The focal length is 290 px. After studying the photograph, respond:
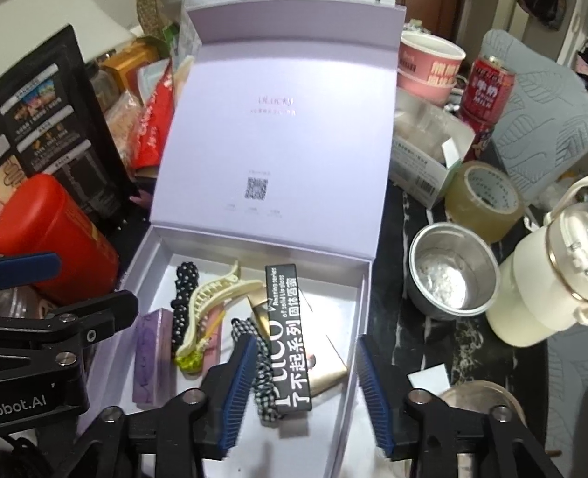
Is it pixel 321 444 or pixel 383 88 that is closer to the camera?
pixel 321 444

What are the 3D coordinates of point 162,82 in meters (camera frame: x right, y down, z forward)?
(-0.163, -0.196, 0.292)

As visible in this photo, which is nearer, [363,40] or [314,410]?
[314,410]

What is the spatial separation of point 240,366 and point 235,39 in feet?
1.068

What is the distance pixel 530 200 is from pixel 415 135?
0.241 metres

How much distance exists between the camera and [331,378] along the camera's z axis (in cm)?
19.9

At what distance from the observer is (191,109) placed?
266 millimetres

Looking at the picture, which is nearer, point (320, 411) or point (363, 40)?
point (320, 411)

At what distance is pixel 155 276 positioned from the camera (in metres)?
0.281

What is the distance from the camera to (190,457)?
0.162ft

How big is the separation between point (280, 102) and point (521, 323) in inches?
11.99

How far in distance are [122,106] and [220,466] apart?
0.483 metres

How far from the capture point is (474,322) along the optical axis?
0.824 ft

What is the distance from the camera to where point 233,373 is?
8.7cm

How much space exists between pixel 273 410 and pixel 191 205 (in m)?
0.195

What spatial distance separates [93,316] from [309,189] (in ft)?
0.626

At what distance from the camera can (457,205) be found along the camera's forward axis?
0.310 meters

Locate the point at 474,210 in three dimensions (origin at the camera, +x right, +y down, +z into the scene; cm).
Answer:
(20.9, -3.7, 28.5)

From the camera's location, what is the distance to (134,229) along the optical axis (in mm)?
344

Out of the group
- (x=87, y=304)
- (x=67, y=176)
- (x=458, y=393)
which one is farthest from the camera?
(x=67, y=176)

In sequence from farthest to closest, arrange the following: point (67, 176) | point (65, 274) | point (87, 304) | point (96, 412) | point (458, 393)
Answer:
point (67, 176)
point (65, 274)
point (96, 412)
point (458, 393)
point (87, 304)

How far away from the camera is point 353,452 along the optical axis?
191 mm

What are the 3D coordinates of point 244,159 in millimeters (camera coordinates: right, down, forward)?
(-45, -72, 253)
